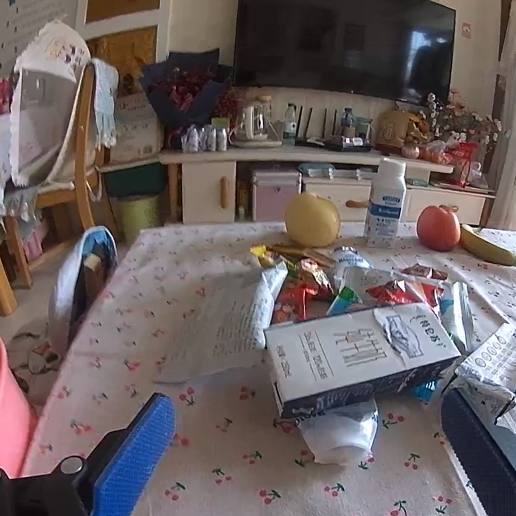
the white bottle at (388, 191)_width (inches)	2
